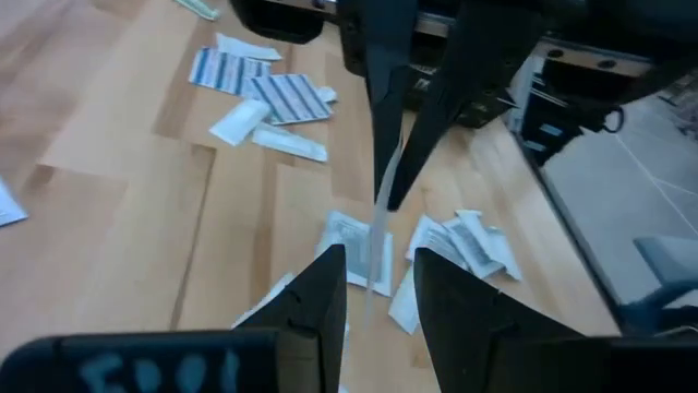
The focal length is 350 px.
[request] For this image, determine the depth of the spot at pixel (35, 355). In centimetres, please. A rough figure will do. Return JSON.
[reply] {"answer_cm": 4}
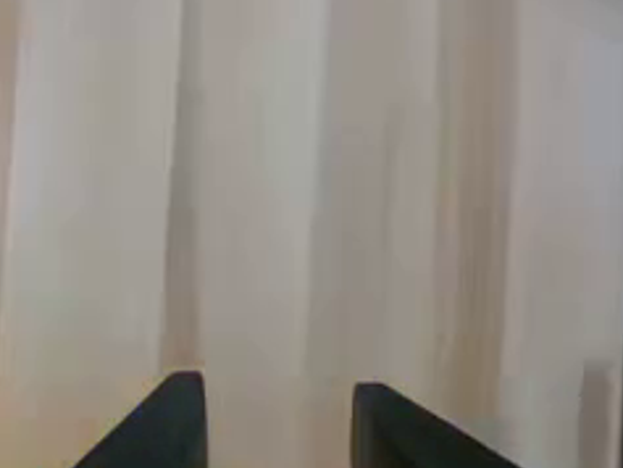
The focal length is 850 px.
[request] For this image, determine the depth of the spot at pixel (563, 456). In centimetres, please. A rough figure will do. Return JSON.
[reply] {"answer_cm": 30}
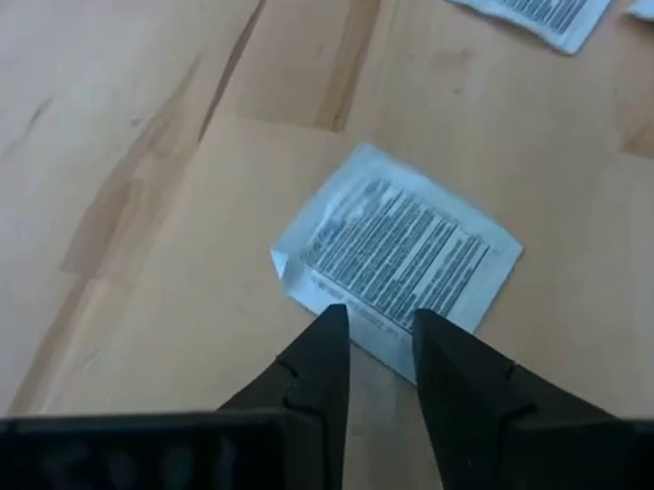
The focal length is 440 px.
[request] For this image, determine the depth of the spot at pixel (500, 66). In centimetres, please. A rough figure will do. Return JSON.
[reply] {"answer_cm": 15}
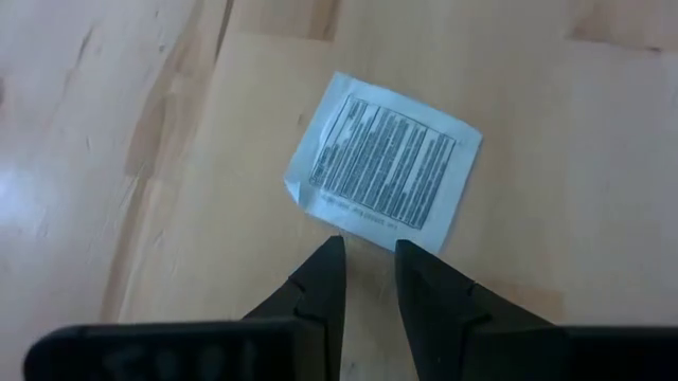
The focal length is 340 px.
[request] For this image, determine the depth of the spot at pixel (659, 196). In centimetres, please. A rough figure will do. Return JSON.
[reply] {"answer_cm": 11}
